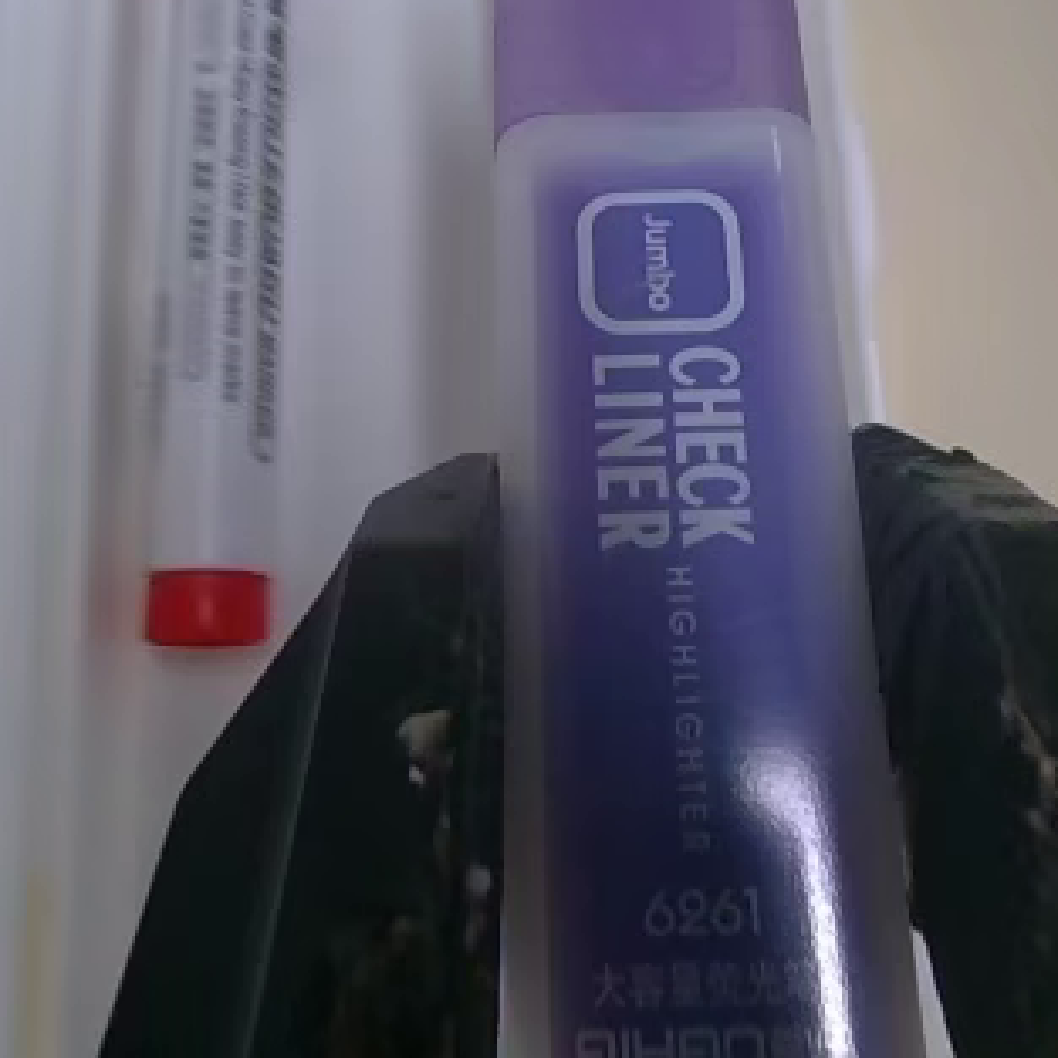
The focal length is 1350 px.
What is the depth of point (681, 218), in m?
0.091
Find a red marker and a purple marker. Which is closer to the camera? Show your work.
Red marker: at (218, 319), depth ≈ 15.4 cm
Purple marker: at (714, 1019), depth ≈ 7.3 cm
Depths: 7.3 < 15.4
Closer to the camera: purple marker
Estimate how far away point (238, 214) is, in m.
0.158
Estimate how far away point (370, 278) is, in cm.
15.9
